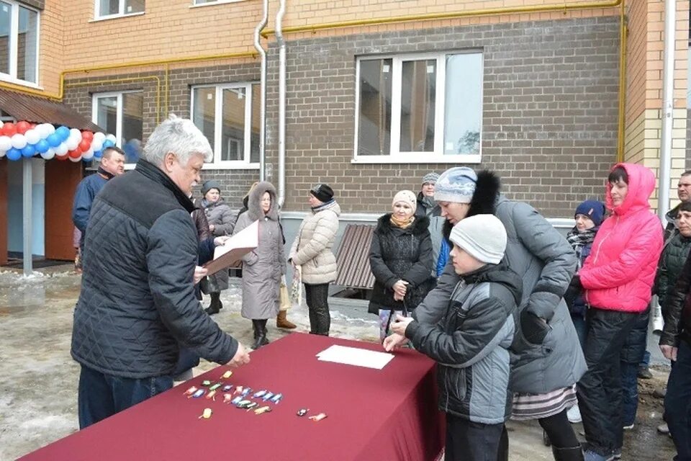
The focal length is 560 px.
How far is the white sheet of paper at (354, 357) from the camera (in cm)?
256.4
